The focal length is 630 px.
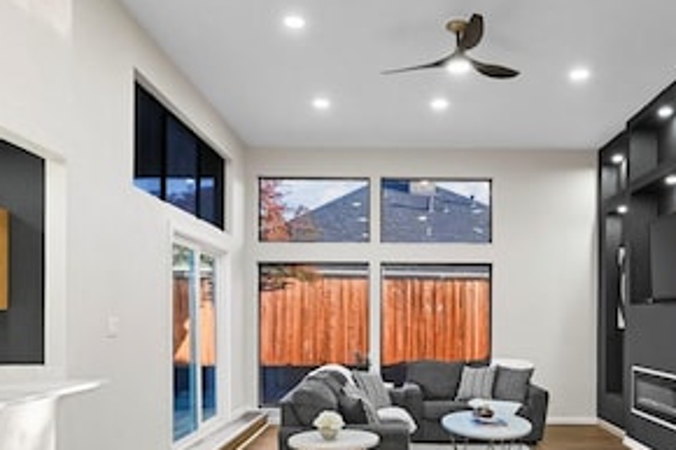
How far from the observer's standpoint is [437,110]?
21.2 feet

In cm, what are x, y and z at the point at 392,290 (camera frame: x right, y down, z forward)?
(72, 86, 789)

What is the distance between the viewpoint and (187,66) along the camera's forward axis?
221 inches

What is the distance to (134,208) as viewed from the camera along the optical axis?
4.62m

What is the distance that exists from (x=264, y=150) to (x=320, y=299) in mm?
1962

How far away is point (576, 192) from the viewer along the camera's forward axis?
7808mm

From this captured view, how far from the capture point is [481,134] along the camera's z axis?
726 centimetres

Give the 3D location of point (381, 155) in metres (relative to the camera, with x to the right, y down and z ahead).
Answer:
(0.57, -0.81, 8.03)

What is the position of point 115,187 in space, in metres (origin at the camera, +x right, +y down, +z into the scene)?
(-1.41, -0.20, 4.30)

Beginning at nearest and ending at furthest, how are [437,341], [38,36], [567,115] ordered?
[38,36]
[567,115]
[437,341]

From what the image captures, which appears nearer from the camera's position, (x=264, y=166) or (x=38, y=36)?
(x=38, y=36)

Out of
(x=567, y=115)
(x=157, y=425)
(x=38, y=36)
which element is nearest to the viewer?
(x=38, y=36)

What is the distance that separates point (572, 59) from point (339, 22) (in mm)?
1944

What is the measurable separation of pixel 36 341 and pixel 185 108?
2763mm

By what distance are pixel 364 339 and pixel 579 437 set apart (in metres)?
2.80

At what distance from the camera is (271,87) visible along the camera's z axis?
19.6ft

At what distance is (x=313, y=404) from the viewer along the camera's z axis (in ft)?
14.1

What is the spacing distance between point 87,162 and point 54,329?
1.01 metres

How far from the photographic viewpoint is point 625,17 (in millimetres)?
4451

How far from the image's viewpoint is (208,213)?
692 cm

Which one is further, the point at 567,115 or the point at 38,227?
the point at 567,115

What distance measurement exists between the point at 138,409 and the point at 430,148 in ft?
15.9

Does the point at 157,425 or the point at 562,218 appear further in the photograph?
the point at 562,218
